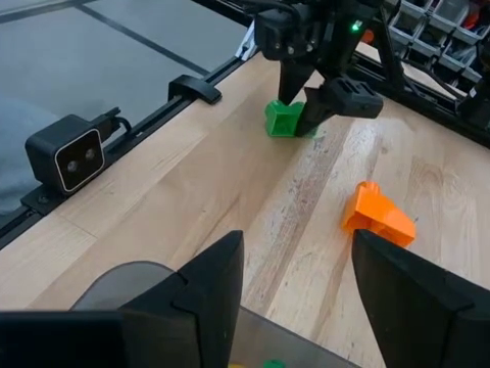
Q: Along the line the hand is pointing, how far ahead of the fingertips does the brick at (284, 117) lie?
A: The fingertips would come level with the brick at (284, 117) after a forward move of 298 mm.
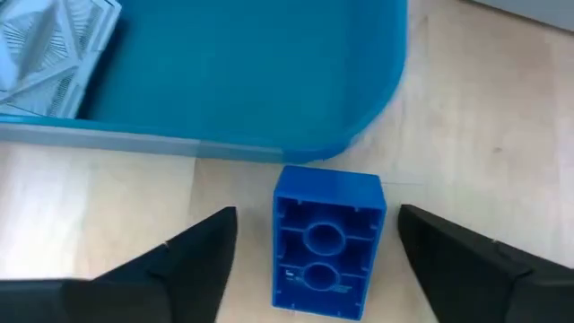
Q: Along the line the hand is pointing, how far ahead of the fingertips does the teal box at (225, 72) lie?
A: The fingertips would come level with the teal box at (225, 72) after a forward move of 37 mm.
